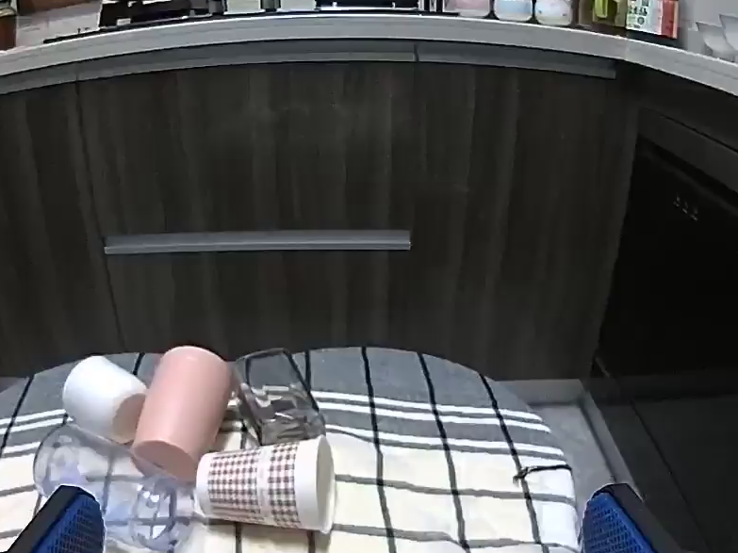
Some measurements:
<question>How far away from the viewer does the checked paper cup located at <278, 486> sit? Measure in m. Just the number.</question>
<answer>0.392</answer>
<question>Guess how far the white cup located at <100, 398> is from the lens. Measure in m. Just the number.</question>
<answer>0.475</answer>
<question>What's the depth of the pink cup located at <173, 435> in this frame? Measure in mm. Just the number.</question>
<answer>437</answer>
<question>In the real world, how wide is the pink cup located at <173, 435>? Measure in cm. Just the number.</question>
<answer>6.8</answer>
